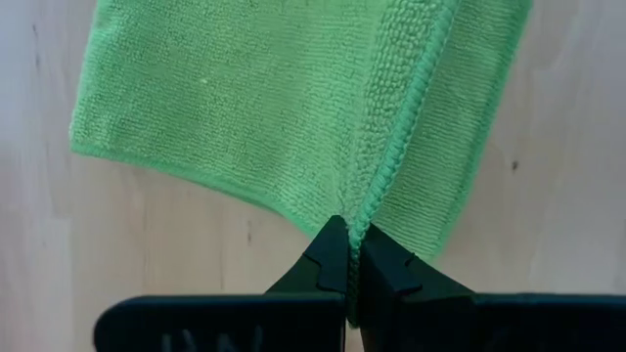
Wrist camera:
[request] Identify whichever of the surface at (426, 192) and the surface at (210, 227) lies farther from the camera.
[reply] surface at (210, 227)
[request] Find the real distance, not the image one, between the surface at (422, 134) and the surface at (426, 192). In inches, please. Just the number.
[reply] 1.0
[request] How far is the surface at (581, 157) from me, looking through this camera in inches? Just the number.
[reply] 5.6
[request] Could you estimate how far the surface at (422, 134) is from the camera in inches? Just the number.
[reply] 5.4
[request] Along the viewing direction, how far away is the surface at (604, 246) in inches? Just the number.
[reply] 5.7
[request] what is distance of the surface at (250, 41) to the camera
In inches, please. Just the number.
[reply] 5.8
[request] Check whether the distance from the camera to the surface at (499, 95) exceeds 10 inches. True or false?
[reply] False.
